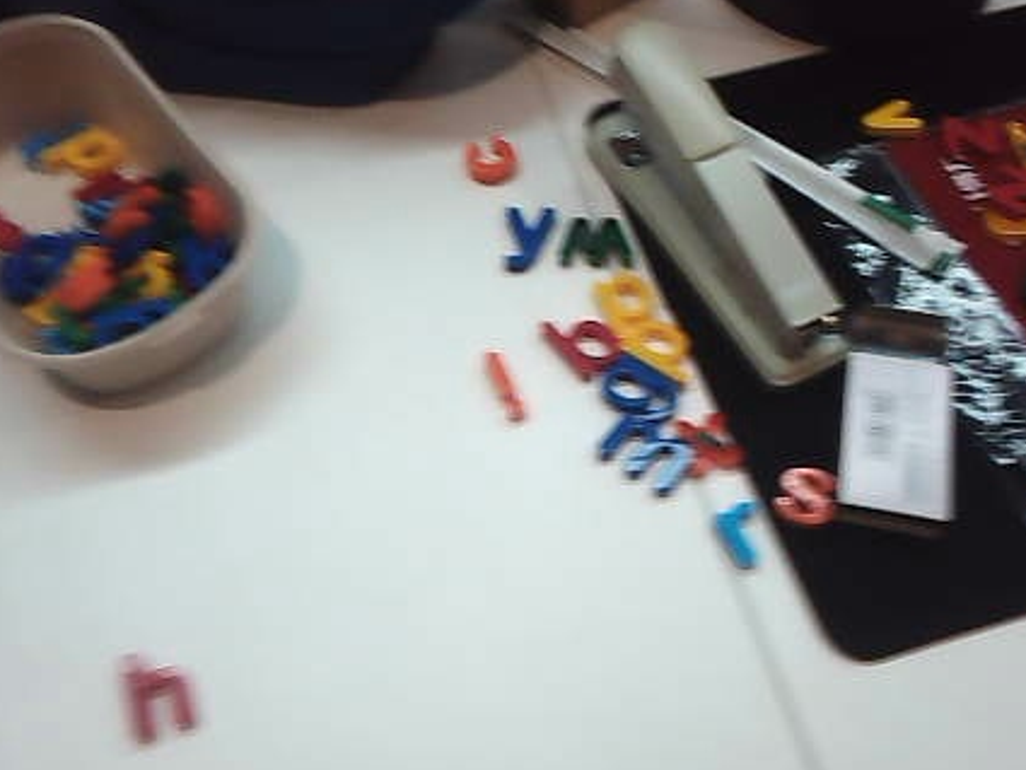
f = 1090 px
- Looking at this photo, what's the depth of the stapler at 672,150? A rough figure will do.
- It's 44cm away.
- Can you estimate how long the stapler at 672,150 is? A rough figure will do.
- About 15cm, I think.
